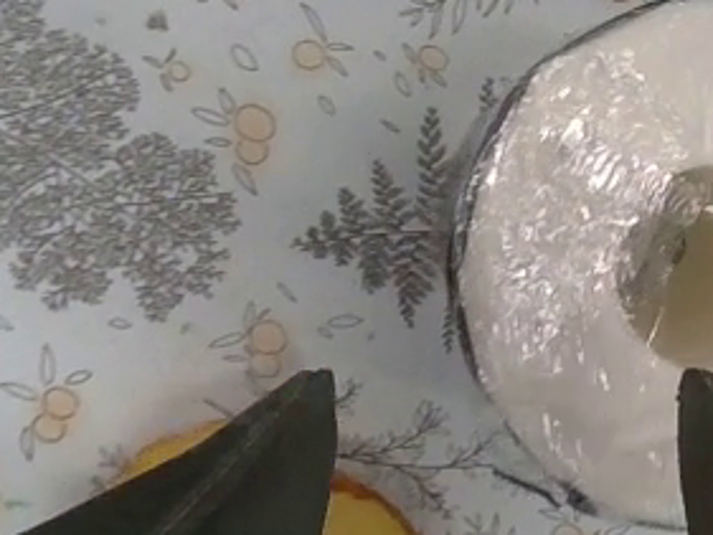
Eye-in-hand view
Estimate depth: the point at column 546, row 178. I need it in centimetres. 17.4 cm
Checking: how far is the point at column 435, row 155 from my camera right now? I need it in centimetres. 27.9 cm
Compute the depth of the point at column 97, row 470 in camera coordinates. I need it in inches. 11.6 in
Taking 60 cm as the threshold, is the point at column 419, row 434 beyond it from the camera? nope
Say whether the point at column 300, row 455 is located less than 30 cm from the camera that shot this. yep
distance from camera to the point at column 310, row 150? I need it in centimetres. 28.1 cm
